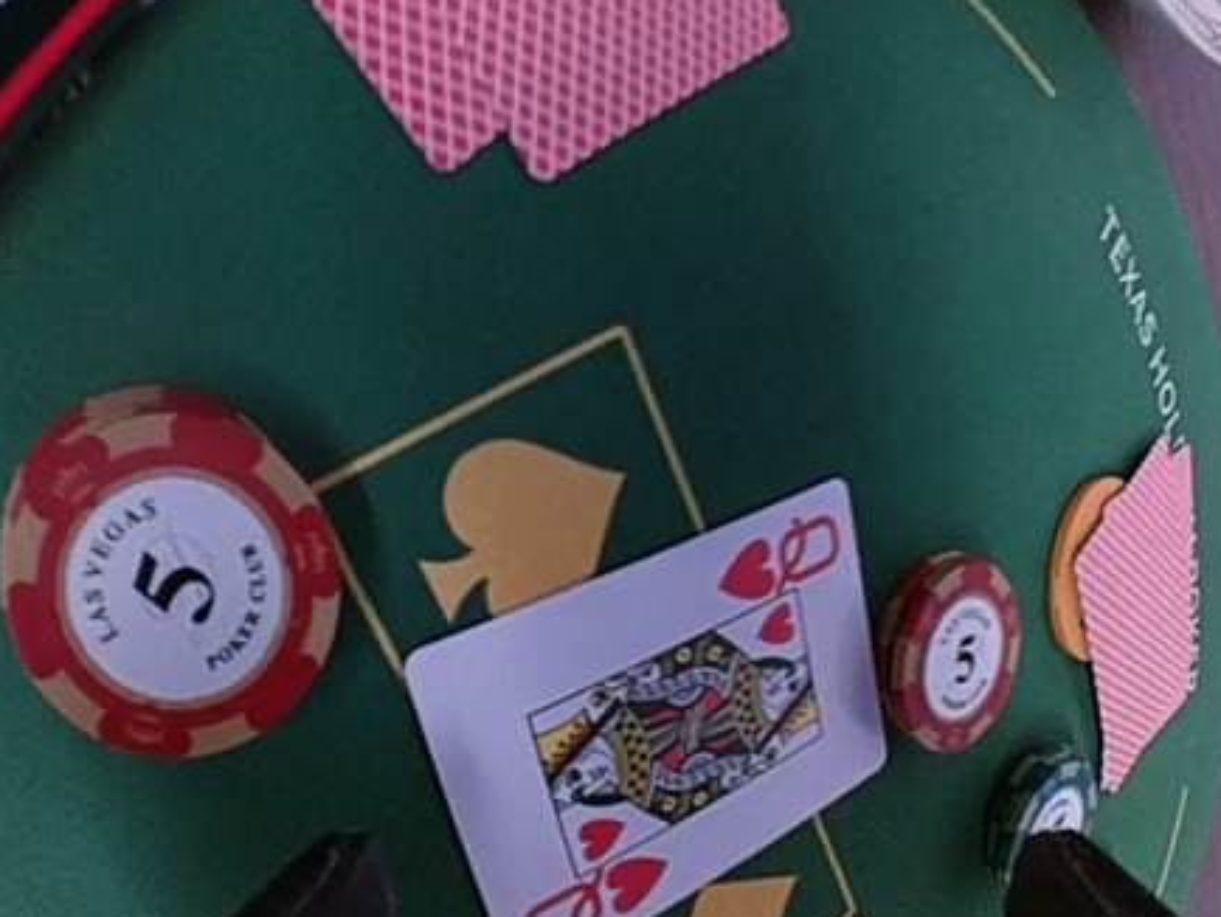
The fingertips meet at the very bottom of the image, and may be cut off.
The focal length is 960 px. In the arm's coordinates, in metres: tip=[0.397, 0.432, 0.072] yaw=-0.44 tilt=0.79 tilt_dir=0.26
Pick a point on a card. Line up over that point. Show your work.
Card: at (656, 718)
Spot straight below the gripper: (495, 775)
Error right in the picture ≈ 0.030 m
Error up in the picture ≈ 0.004 m
Picture right, in the arm's axes = (cos(yaw), sin(yaw)) = (cos(-0.44), sin(-0.44)) = (0.905, -0.426)
Picture up, in the arm's axes = (-sin(yaw), cos(yaw)) = (0.426, 0.905)
Move = error right × picture right + error up × picture up = 0.030 × (0.905, -0.426) + 0.004 × (0.426, 0.905) = (0.029, -0.009) m
Goal = tip + move = (0.397, 0.432) + (0.029, -0.009) = (0.426, 0.423) m
Distance to move = √(0.029² + (-0.009)²) = 0.030 m
Lined up before moving (within 0.02 m)? 0.030 ≥ 0.02, so no
